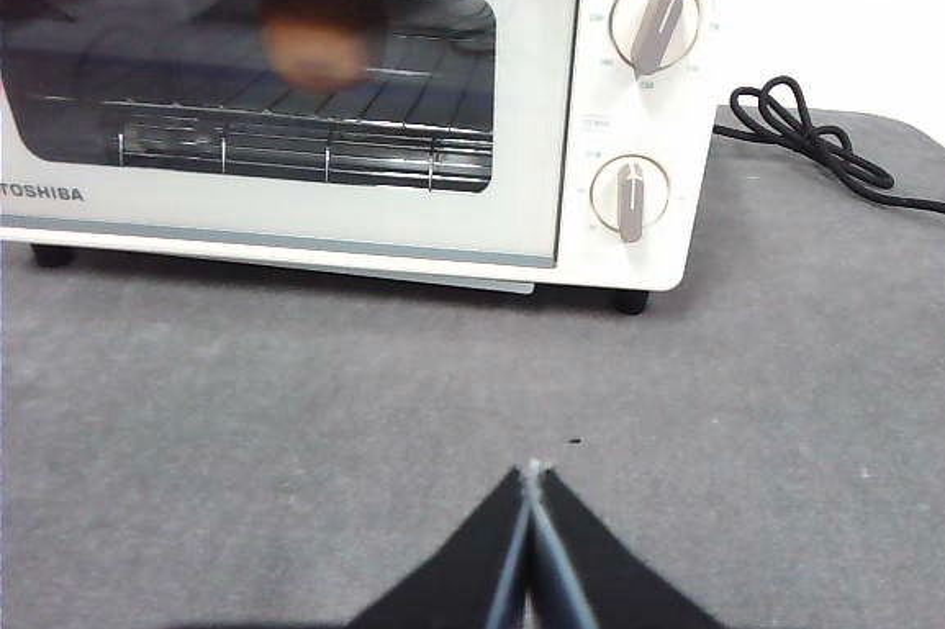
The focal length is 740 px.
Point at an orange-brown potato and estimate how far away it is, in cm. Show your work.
Pixel: (321, 28)
Edges: (262, 34), (381, 43)
Size in the image = sqrt((381 - 262)^2 + (43 - 34)^2) = 119 px
Real size: about 5.1 cm
Distance from the camera = focal length * real size / size in the image = 740 * 5.1 / 119 = 31.7 cm
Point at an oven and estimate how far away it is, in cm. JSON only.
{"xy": [485, 118], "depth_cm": 33.5}
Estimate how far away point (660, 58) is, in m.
0.306
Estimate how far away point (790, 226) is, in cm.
52.6
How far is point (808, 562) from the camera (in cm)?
27.5
